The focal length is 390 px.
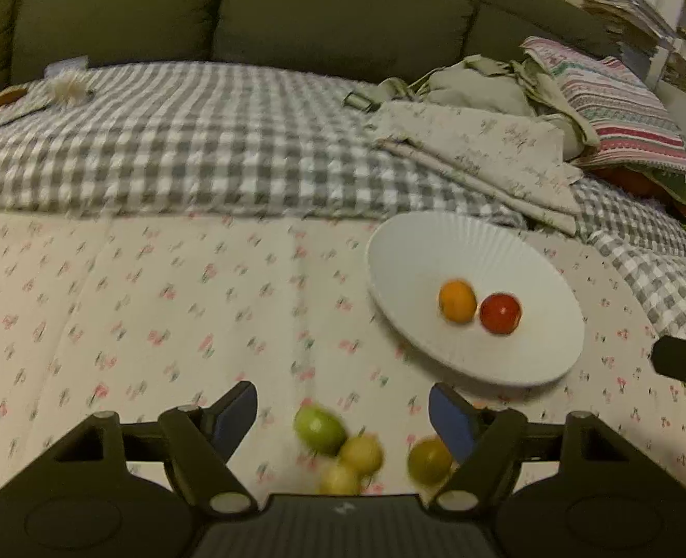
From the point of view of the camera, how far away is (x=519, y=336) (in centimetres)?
32.3

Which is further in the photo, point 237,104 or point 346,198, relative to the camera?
point 237,104

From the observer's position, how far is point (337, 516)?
0.055m

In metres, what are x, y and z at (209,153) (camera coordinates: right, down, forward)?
(-0.146, -0.139, 0.393)

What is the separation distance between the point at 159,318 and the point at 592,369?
401 millimetres

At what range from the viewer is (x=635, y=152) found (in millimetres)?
514

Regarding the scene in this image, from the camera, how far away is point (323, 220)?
40.8 centimetres

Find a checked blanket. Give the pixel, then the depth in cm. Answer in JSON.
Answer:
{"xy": [194, 147], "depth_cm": 39.2}

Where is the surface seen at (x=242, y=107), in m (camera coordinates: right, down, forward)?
(-0.139, -0.239, 0.486)

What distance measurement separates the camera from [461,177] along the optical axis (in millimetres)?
459

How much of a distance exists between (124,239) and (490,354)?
0.363m

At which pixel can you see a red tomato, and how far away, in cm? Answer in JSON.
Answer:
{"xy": [500, 313], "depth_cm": 32.0}

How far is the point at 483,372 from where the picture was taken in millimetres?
258

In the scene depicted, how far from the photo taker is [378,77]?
2.559 feet

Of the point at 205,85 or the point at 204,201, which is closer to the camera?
the point at 204,201

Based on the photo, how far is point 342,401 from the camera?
262 mm

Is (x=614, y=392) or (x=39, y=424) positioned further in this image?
(x=614, y=392)

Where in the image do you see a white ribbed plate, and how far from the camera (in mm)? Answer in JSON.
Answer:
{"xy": [519, 360], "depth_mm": 290}

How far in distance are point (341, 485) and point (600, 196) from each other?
612 mm

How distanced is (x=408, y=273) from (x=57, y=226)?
0.381 meters
